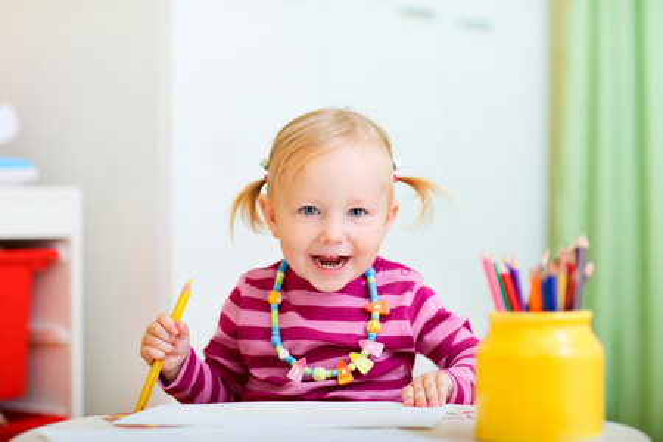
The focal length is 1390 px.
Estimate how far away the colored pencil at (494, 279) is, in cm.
109.5
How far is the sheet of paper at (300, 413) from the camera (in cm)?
116.1
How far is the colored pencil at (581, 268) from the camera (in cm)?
106.0
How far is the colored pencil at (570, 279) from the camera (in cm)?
106.4
